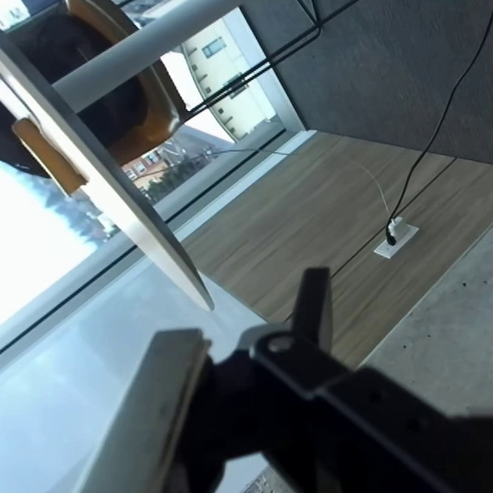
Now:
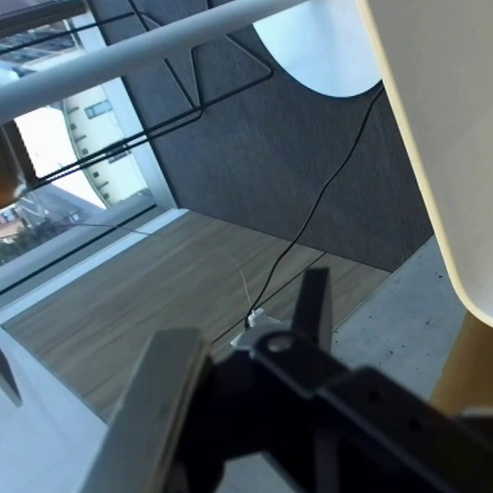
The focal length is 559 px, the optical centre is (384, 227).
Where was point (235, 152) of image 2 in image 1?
[356, 65]
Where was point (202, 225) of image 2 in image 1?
[332, 143]
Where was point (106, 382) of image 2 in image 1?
[268, 292]
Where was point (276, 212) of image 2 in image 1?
[402, 123]
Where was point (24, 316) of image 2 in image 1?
[191, 240]
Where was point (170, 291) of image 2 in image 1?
[311, 208]
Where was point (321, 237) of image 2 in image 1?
[451, 142]
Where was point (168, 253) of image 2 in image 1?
[304, 173]
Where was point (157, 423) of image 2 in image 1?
on the gripper
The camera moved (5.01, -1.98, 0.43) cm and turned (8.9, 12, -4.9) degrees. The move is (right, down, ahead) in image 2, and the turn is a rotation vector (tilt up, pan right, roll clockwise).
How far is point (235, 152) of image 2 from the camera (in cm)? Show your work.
Match in image 1: (356, 65)
Lens distortion: small
Corrected for the turn = (356, 65) rotated by (-8.9, -12, 4.9) degrees = (249, 146)
Parallax in x = 249 − 235 = 14 px
Pixels from centre = 249 − 384 = -135 px
Depth = (focal length × move right − pixels from centre × move ahead) / parallax = (559 × 5.01 − (-135) × 0.43) / 14 = (2800.59 − (-58.05)) / 14 = 2858.64 / 14 = 204.2 cm
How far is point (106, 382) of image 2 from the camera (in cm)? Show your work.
Match in image 1: (268, 292)
Lens distortion: small
Corrected for the turn = (268, 292) rotated by (-8.9, -12, 4.9) degrees = (123, 374)
Parallax in x = 123 − 106 = 17 px
Pixels from centre = 123 − 384 = -261 px
Depth = (focal length × move right − pixels from centre × move ahead) / parallax = (559 × 5.01 − (-261) × 0.43) / 17 = (2800.59 − (-112.23)) / 17 = 2912.82 / 17 = 171.3 cm
